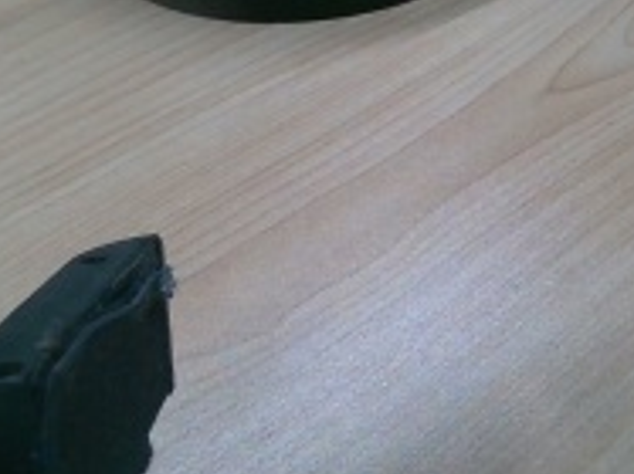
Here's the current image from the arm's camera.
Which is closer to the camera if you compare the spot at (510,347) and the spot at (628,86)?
spot at (510,347)
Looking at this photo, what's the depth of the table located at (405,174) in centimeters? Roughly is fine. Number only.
17
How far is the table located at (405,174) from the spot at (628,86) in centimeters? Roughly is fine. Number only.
7
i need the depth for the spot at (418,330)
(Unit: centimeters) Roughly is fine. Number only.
15
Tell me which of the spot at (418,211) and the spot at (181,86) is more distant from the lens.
spot at (181,86)
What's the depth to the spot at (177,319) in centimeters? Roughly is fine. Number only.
15
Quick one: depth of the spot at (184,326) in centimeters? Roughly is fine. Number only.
15
